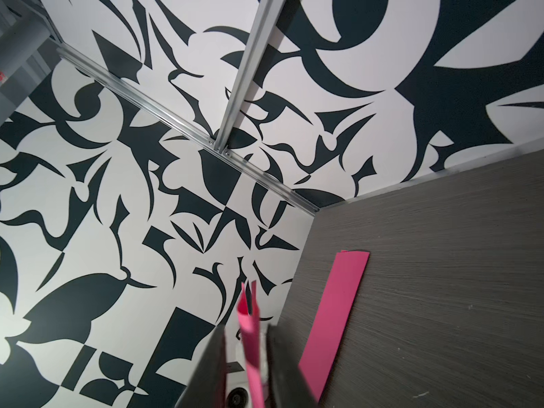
What depth does the camera see the spot at [70, 270] at, in mm? Answer in a sentence. -> I'd estimate 556 mm.
I'm trying to tell which is farther from the camera, the spot at [130, 324] or the spot at [509, 56]. Answer in a sentence. -> That would be the spot at [130, 324].
Not the pixel distance, the real one: how far is the spot at [130, 324] from the spot at [244, 327], in mm? Tell me briefly. -> ~683 mm
the depth at the spot at [244, 327], in mm? Answer in a sentence. -> The depth is 87 mm.
What is the distance between the camera and the spot at [279, 324], in mm? Answer in a sentence. -> I'd estimate 685 mm.
distance from camera to the spot at [302, 103], in mm? Tell me briefly. -> Roughly 481 mm.
i need the depth for the spot at [99, 192]
[mm] Answer in a sentence. -> Its depth is about 610 mm.
